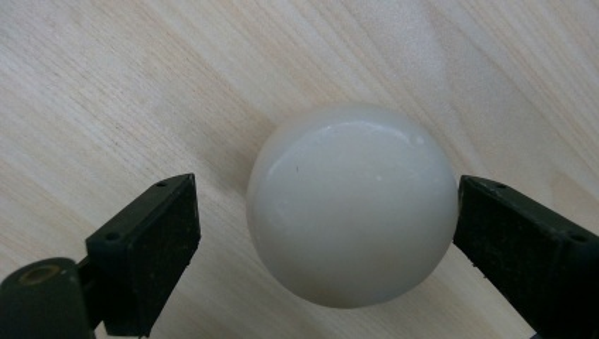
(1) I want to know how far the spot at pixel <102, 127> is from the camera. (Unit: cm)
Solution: The spot at pixel <102, 127> sits about 11.9 centimeters away.
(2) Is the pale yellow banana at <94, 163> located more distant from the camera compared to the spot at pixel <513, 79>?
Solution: The camera can't see the pale yellow banana from here.
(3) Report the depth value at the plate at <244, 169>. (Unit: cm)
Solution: I don't see the plate anywhere in the frame.
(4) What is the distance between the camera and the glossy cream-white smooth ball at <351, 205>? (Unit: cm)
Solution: 8.5 centimeters from the camera.
